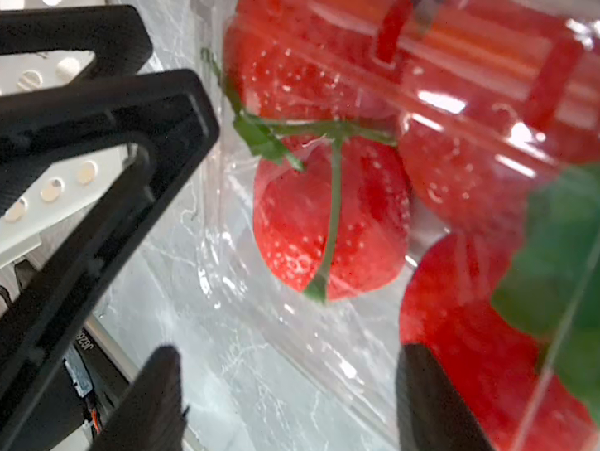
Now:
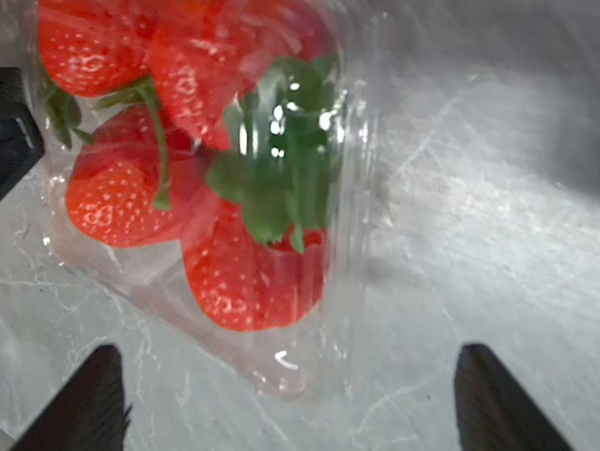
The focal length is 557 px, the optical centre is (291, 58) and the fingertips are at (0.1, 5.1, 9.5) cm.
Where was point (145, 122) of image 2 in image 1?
[370, 169]
